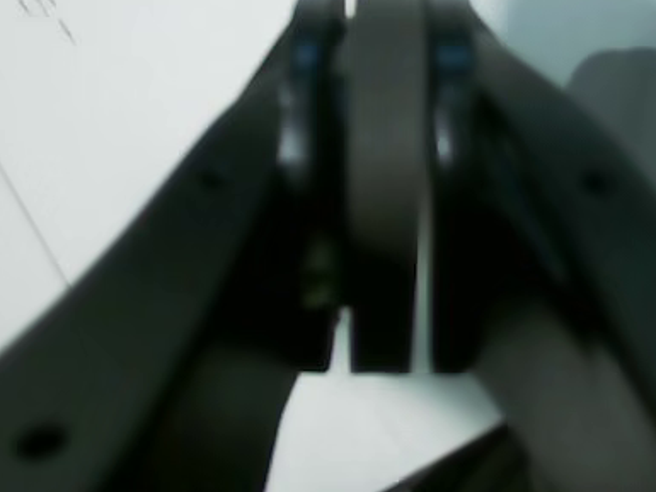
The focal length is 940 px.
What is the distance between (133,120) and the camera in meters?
0.199

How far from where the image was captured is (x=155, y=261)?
77 millimetres

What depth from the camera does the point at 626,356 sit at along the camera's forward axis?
6.6cm

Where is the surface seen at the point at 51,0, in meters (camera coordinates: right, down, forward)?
(-0.060, -0.054, 0.203)

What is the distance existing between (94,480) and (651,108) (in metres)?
0.116

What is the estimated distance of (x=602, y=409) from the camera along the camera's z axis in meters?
0.070

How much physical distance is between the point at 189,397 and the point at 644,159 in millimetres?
104

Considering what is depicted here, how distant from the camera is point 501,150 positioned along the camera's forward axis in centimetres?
8.7

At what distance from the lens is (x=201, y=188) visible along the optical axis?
84 mm

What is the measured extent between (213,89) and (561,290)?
0.408 feet

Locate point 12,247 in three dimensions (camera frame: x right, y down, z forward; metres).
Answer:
(-0.072, -0.001, 0.223)

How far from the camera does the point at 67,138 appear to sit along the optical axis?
0.685 ft

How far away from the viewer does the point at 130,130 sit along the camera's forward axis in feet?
0.656

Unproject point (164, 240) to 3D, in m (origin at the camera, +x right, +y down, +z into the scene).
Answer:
(-0.013, -0.001, 0.079)

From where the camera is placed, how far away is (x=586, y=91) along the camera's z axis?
0.152m
